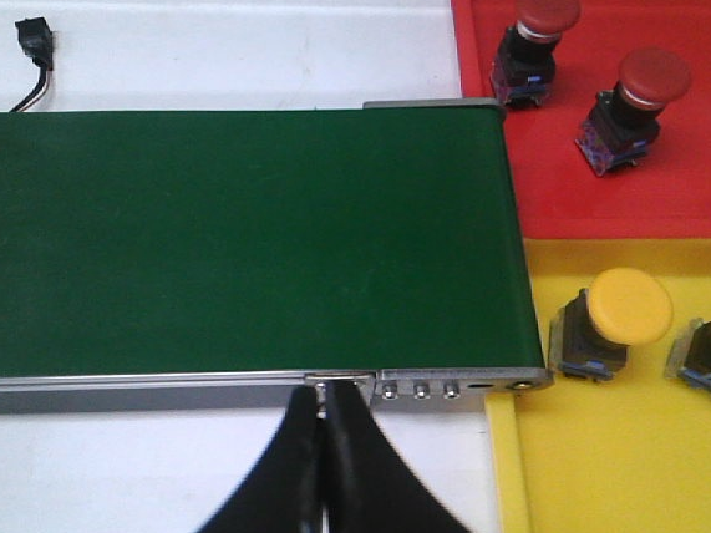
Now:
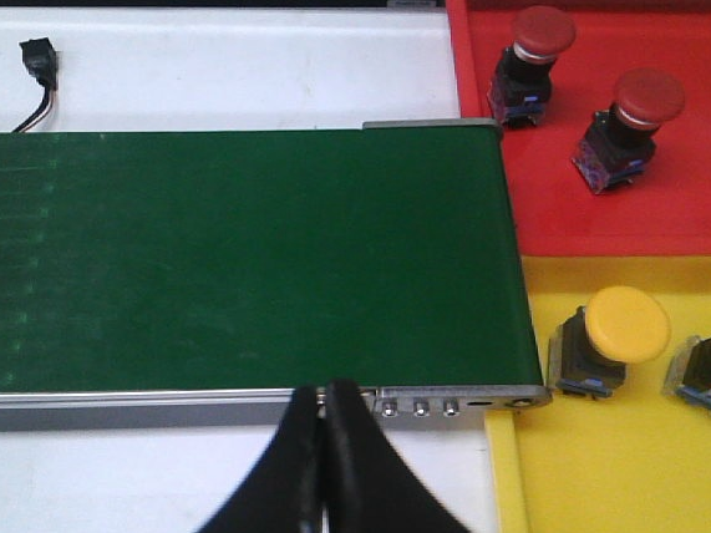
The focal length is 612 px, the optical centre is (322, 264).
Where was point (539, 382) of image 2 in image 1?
[541, 365]
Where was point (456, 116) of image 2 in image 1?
[458, 96]
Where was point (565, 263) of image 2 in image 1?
[568, 245]
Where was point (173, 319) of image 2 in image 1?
[172, 301]
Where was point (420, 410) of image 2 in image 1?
[420, 392]
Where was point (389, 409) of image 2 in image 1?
[389, 391]
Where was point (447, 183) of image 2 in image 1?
[449, 164]
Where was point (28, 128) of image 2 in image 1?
[24, 109]
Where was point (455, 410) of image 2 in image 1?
[455, 392]
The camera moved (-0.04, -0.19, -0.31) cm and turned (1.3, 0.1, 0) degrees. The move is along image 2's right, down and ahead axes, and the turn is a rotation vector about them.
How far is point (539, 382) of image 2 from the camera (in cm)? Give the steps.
Same point in image 1: (541, 365)
Lens distortion: small
Corrected for the turn = (541, 365) rotated by (-1.3, -0.1, 0) degrees = (541, 379)
Shift in y = 379 - 382 = -3 px, too small to triangulate
Depth: about 28.0 cm
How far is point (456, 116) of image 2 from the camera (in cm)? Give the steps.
Same point in image 1: (458, 96)
Lens distortion: small
Corrected for the turn = (458, 96) rotated by (-1.3, -0.1, 0) degrees = (456, 111)
Shift in y = 111 - 116 = -5 px, too small to triangulate
Depth: about 43.3 cm
